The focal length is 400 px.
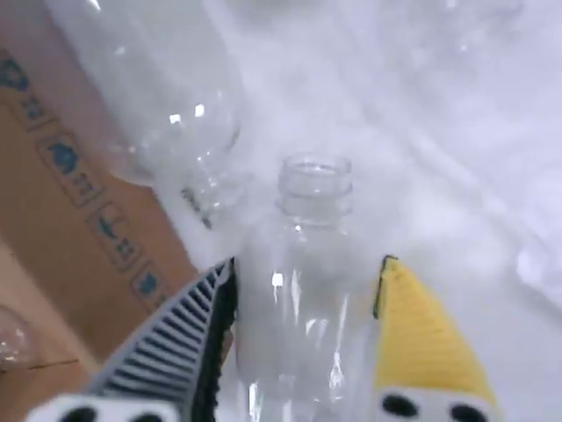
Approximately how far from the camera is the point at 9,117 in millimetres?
102

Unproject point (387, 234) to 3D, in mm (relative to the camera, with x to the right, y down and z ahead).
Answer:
(39, 8, 145)

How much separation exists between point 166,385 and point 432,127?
0.332ft

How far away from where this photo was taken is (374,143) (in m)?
0.129

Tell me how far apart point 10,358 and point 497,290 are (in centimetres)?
25.2

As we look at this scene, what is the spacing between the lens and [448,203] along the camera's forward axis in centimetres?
13.5

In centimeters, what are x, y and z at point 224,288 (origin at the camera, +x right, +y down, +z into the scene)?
(-1.7, 2.3, 11.6)

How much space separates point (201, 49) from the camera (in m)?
0.129

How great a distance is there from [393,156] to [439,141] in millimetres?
14

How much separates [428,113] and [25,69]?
0.384ft

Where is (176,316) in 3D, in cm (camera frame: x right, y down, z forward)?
(-2.7, 2.6, 10.0)

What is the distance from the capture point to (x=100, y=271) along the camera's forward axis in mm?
118

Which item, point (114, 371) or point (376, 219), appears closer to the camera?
point (114, 371)

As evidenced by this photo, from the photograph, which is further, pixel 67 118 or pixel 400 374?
pixel 67 118

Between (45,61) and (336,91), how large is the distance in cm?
8.9

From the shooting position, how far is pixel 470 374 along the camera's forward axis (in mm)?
84

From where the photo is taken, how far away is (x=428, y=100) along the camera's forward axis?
0.118m

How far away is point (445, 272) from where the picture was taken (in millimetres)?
148

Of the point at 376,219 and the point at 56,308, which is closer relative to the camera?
the point at 56,308

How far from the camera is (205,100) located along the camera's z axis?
0.136 meters

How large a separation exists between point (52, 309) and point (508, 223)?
0.457 ft
